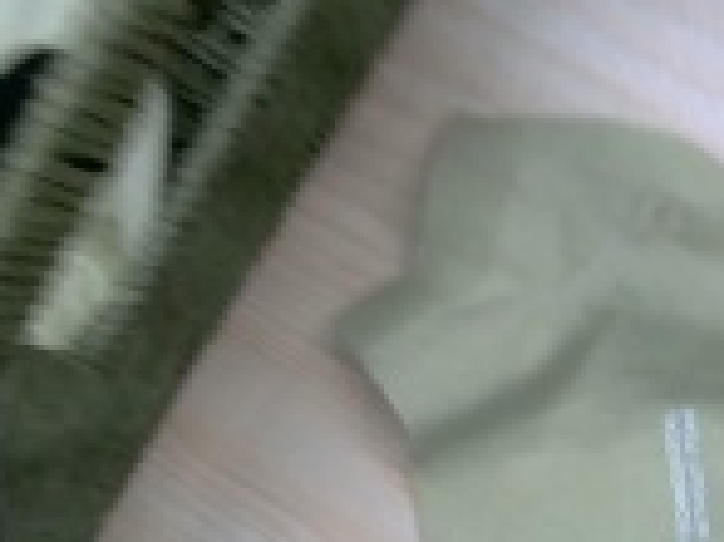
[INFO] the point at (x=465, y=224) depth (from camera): 23.9 centimetres.
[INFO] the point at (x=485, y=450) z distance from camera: 24.0 centimetres.
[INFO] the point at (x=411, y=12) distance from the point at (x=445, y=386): 9.0 centimetres.
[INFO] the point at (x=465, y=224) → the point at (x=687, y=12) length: 7.0 centimetres.
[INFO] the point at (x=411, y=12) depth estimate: 25.6 centimetres.
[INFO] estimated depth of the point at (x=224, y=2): 25.6 centimetres.
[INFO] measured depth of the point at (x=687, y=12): 24.7 centimetres.
